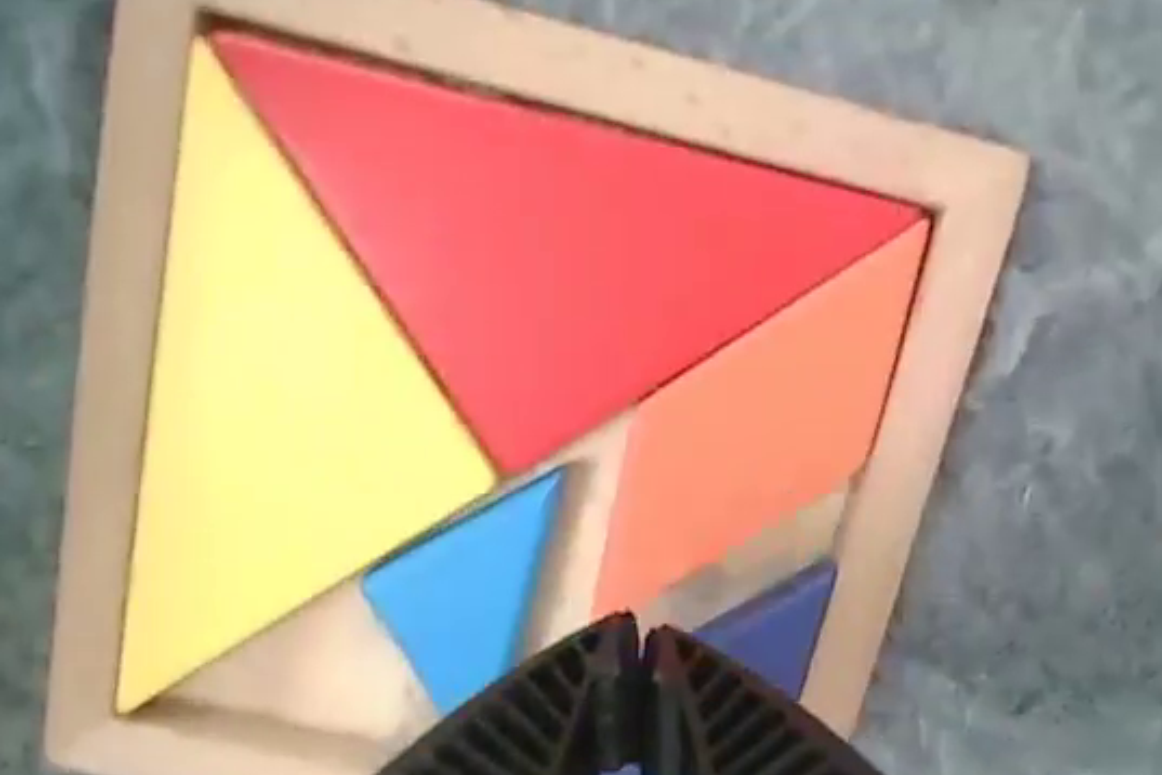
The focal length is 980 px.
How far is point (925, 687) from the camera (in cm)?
16.8
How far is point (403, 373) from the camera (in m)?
0.15
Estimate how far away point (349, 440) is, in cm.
14.9
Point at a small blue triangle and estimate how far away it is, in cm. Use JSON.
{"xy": [455, 596], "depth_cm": 15.8}
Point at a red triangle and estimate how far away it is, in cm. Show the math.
Position in the image: (559, 260)
Opposite edges: (483, 444), (569, 118)
Size in pixels = √((569 - 483)² + (444 - 118)²) = 337 px
Real size ≈ 4.9 cm
Depth = focal length · real size / size in pixels = 980 · 4.9 / 337 = 14.2 cm
